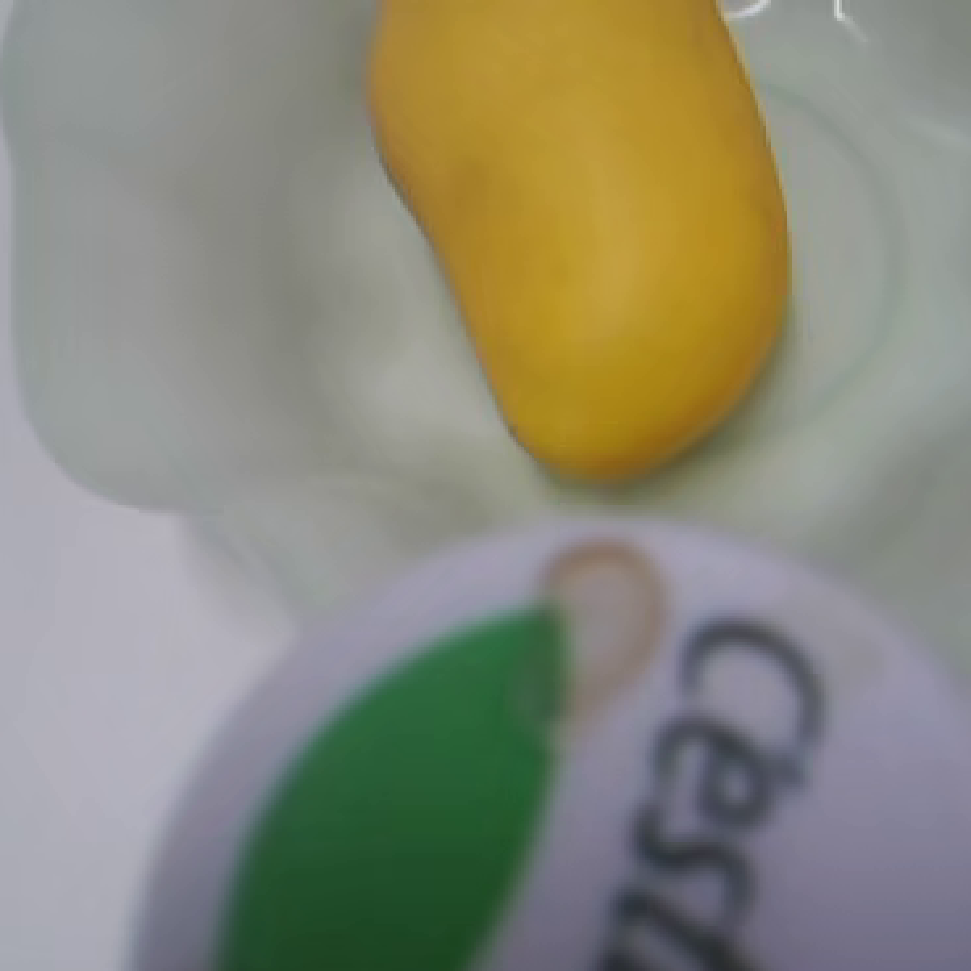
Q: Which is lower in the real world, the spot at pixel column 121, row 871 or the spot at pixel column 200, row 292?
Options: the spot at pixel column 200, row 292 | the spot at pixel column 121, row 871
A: the spot at pixel column 121, row 871
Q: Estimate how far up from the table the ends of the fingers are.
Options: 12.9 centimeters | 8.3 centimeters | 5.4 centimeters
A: 8.3 centimeters
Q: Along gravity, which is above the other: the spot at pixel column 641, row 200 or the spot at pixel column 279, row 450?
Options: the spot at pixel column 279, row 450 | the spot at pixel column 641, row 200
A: the spot at pixel column 641, row 200
